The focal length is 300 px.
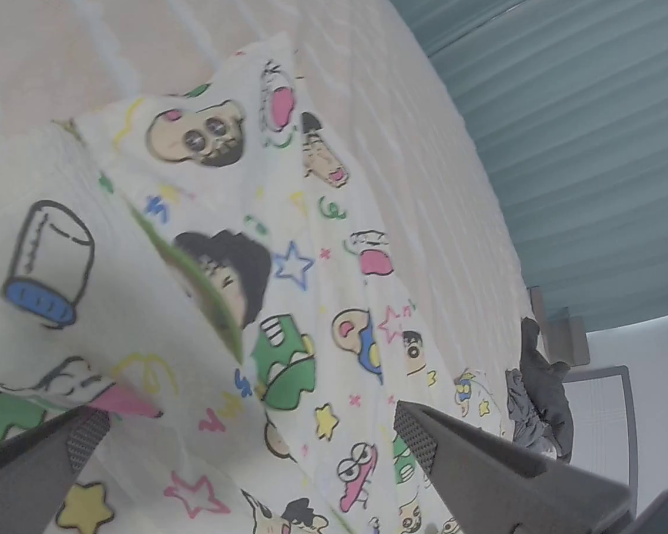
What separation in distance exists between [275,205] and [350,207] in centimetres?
7.2

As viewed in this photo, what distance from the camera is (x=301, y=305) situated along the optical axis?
0.551 ft

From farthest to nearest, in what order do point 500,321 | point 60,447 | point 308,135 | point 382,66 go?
point 500,321 > point 382,66 > point 308,135 > point 60,447

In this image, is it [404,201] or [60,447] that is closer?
[60,447]

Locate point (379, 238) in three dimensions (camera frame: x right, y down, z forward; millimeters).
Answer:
(35, -21, 239)

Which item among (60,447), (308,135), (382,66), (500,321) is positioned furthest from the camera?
(500,321)

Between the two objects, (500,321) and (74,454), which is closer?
(74,454)

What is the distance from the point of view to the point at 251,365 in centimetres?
13.5

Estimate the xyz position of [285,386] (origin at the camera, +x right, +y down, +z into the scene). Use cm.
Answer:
(-2.3, 6.1, 15.0)

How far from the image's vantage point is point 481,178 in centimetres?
95.2

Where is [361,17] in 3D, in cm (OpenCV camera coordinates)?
(8.2, -48.2, 50.3)

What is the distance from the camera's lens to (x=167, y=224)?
4.04 inches

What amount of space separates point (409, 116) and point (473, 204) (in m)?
0.313

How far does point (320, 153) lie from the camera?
0.221 m

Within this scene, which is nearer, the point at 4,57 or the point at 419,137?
the point at 4,57

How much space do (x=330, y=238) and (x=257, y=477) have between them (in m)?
0.145

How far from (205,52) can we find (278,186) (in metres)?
0.114

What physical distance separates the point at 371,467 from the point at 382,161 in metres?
0.295

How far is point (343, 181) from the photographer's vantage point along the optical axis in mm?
226

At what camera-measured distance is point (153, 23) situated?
140mm

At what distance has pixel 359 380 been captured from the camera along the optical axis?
19.7 cm

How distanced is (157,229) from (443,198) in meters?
0.480

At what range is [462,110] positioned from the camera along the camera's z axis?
126.7cm
